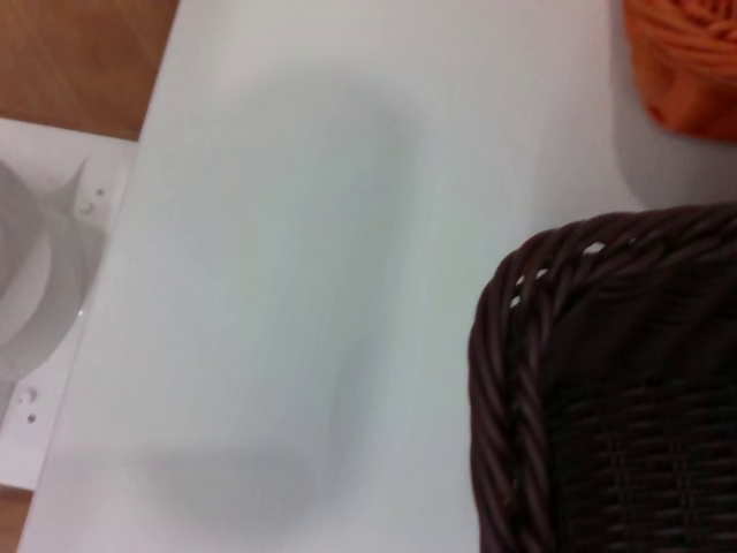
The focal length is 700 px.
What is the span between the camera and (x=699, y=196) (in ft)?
0.890

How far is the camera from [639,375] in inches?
9.77

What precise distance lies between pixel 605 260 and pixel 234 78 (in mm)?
172

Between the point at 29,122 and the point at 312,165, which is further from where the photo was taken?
the point at 29,122

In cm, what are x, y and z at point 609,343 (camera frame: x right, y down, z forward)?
(7.9, 2.2, 23.7)

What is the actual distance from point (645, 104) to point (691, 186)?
0.121 ft

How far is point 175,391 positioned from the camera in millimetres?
252

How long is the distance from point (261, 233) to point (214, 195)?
2.4cm

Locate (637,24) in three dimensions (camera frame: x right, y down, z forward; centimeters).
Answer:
(7.6, -7.3, 20.4)

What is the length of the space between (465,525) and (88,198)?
2.123ft

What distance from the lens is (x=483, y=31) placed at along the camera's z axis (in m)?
0.288

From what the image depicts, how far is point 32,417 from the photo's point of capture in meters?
0.678

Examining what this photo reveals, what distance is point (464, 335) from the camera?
0.257 metres

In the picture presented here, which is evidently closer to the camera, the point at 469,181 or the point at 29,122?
the point at 469,181

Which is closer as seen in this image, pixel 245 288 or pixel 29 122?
pixel 245 288

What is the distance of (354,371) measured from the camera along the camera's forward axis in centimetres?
25.4

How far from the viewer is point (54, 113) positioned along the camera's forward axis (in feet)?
2.651

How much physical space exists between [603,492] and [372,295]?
105mm

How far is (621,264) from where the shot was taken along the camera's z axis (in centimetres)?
18.1

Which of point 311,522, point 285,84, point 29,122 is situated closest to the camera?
point 311,522

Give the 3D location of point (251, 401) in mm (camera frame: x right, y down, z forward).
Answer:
(-45, 44, 251)

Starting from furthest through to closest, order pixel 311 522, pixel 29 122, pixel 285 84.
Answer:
pixel 29 122 > pixel 285 84 > pixel 311 522

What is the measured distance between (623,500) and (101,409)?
0.605 feet
